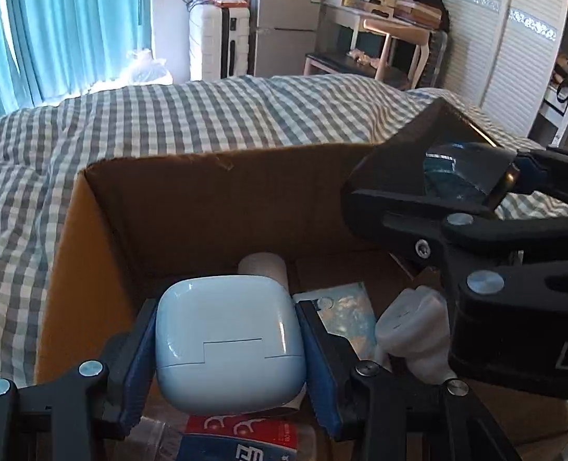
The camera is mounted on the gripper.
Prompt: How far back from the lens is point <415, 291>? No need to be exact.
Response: About 18 cm.

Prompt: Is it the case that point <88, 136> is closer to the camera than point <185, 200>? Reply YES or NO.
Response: NO

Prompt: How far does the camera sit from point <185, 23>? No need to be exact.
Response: I'd say 165 cm.

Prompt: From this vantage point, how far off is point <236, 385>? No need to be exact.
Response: Depth: 8 cm.

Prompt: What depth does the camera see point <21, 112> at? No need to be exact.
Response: Somewhere near 33 cm.

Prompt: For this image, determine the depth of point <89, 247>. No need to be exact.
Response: Point <89, 247> sits about 13 cm away.

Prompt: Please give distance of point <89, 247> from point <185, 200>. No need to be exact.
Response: approx 6 cm

